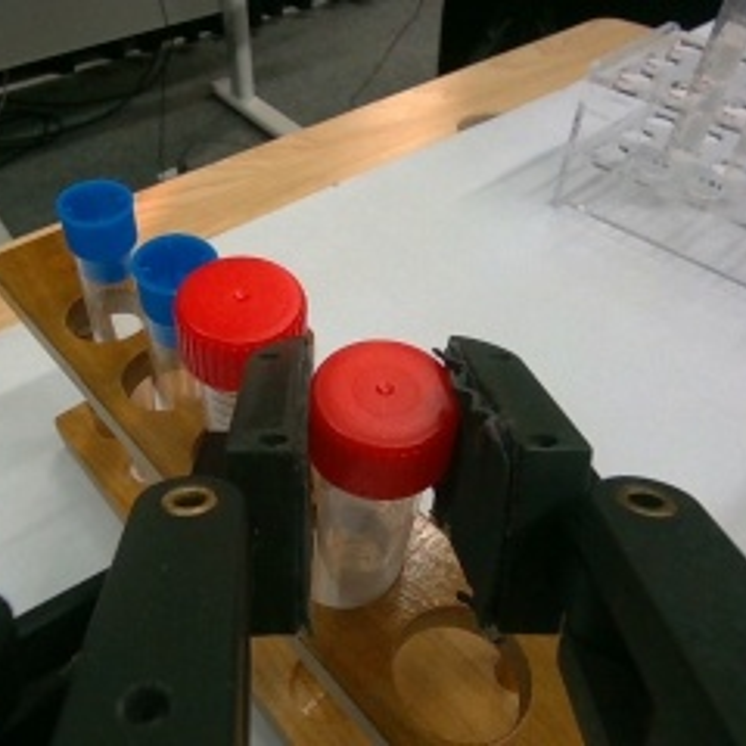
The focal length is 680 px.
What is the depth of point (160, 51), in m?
2.085
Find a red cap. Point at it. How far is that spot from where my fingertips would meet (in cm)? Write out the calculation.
Where the fingertips would meet: at (371, 419), depth ≈ 11.4 cm
Red cap: at (383, 411), depth ≈ 8.5 cm
Forward = object depth − fingertip depth = 8.5 − 11.4 = -2.9 cm
Right of the fingertips ≈ -0.1 cm
Down from the fingertips ≈ -0.3 cm
Total distance = √(forward² + right² + down²) = √((-2.9)² + (-0.1)² + (-0.3)²) = 2.9 cm
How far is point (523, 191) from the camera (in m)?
0.369
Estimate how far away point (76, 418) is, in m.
0.244
